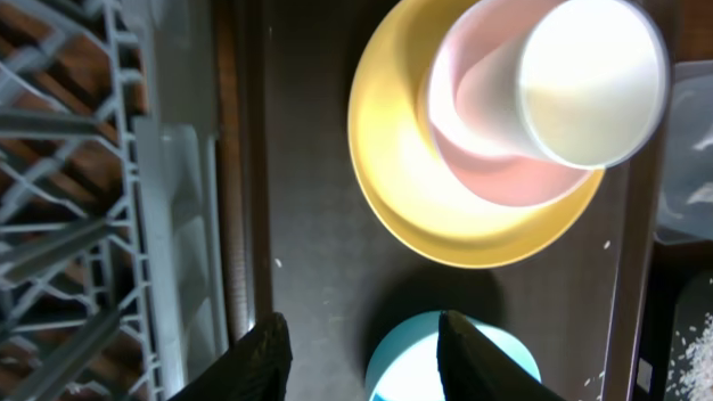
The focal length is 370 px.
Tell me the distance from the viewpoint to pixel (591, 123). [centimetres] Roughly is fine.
17 centimetres.
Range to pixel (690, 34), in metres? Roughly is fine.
0.28 metres.
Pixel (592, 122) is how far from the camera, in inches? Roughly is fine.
7 inches.
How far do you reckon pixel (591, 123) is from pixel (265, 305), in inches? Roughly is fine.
8 inches.
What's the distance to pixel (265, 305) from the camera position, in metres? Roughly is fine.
0.24 metres.
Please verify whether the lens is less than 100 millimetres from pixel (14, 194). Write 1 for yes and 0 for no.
0
